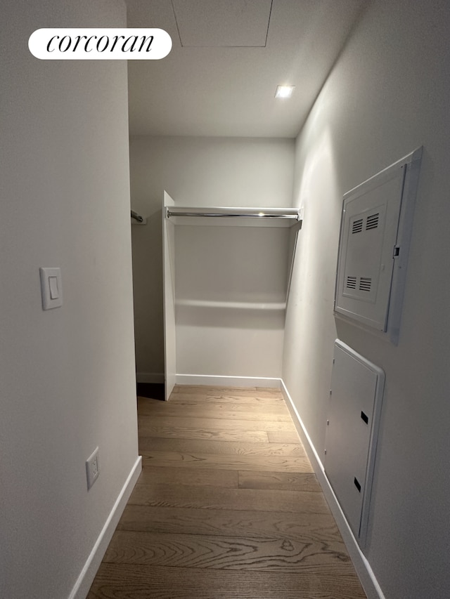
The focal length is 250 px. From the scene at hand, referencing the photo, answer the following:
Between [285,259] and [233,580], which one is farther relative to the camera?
[285,259]

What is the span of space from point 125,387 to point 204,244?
1629mm

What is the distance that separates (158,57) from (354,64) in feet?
3.29

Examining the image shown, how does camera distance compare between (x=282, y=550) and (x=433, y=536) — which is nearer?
(x=433, y=536)

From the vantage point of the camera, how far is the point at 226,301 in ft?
8.59

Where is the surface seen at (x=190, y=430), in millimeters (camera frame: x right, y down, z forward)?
(-277, 1061, 1996)

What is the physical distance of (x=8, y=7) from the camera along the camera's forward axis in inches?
24.2

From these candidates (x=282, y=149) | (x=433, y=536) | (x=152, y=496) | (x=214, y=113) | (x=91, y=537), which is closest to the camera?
(x=433, y=536)

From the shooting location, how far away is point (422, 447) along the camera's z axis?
75 cm

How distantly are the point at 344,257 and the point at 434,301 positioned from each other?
1.95 ft

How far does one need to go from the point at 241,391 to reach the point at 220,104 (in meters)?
2.61

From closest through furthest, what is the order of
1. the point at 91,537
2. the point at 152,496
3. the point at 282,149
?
the point at 91,537 → the point at 152,496 → the point at 282,149

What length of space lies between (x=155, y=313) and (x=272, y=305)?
127 cm

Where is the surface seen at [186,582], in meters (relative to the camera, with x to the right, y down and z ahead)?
(-0.16, 1.19, 1.04)

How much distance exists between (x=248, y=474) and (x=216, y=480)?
215 mm

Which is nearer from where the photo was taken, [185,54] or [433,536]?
[433,536]

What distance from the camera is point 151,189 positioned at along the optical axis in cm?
249

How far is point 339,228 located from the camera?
137 centimetres

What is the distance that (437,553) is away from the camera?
27.2 inches

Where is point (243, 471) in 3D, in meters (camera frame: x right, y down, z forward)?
(0.12, 1.13, 1.61)

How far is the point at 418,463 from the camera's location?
765mm

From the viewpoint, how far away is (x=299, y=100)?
6.00 feet

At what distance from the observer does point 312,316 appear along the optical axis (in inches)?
69.4
